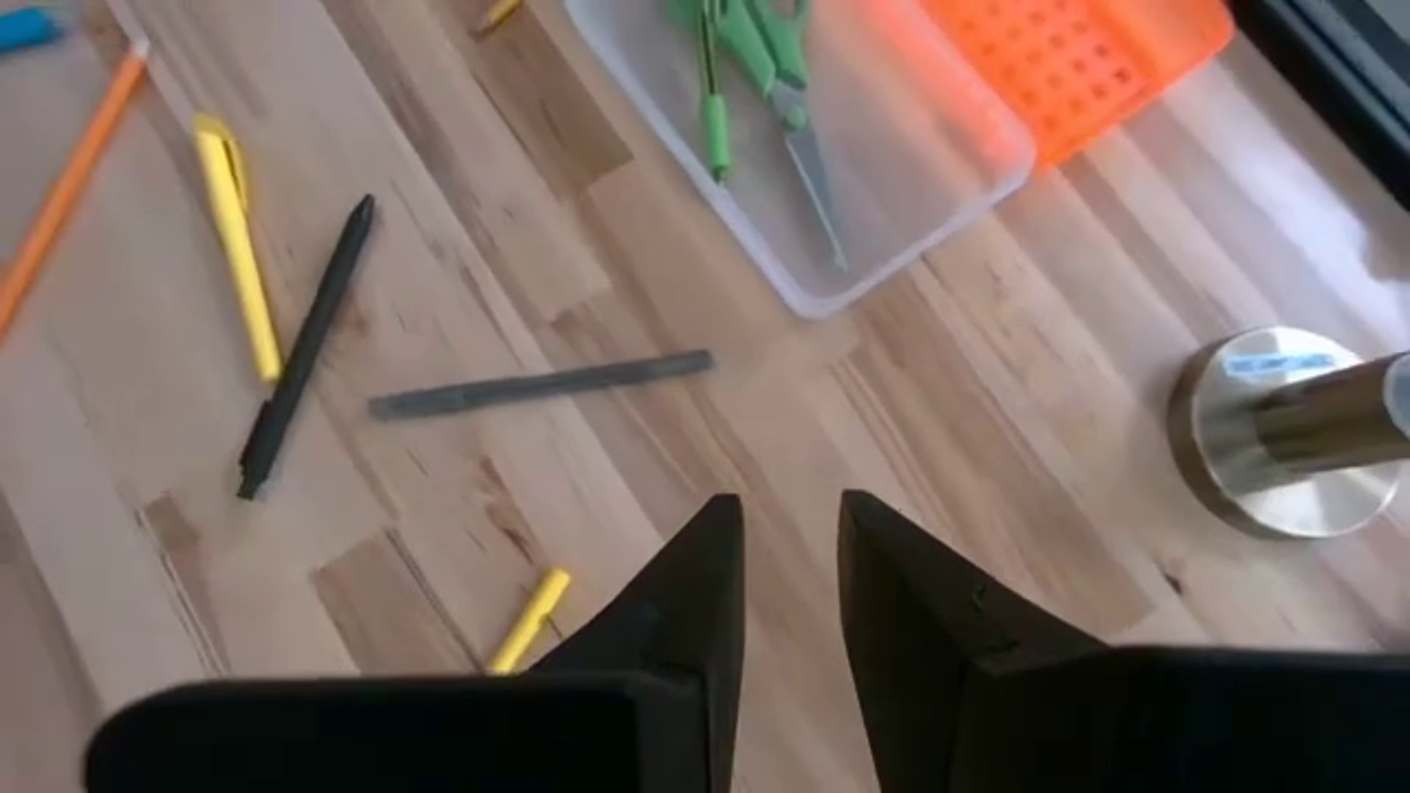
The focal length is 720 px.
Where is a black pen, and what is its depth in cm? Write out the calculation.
Location: (276, 410)
Opposite edges: (241, 495), (368, 197)
Size in pixels = sqrt((368 - 241)**2 + (495 - 197)**2) = 324 px
Real size ~ 14.3 cm
Depth = focal length * real size / size in pixels = 720 * 14.3 / 324 = 31.8 cm
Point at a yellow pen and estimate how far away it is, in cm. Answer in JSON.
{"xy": [217, 146], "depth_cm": 32.8}
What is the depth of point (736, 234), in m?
0.340
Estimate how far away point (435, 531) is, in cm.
30.4
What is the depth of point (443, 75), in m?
0.353
